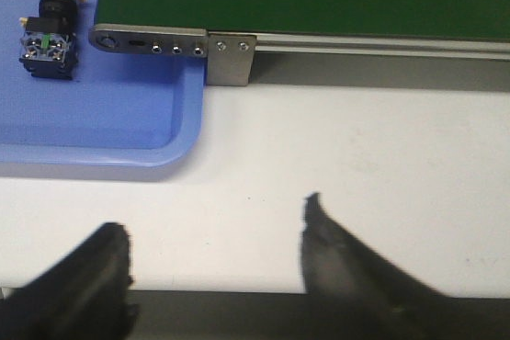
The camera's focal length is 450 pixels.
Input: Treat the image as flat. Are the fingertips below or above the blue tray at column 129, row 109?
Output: below
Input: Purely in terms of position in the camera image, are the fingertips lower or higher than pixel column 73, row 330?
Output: higher
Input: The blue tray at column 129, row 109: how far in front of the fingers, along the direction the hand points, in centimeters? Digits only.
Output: 24.2
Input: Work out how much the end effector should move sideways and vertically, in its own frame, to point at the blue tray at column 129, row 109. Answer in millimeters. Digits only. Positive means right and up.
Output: [-64, -25]
